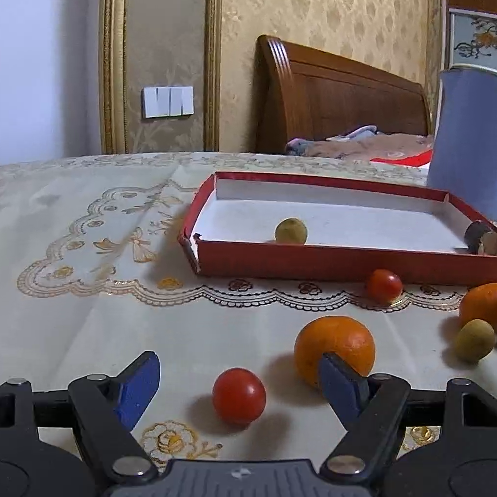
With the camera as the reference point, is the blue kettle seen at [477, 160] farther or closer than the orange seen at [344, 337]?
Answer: Farther.
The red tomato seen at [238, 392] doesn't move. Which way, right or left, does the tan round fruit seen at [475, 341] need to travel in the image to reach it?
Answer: Left.
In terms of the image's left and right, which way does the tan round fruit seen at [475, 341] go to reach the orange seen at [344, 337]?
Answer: Left.
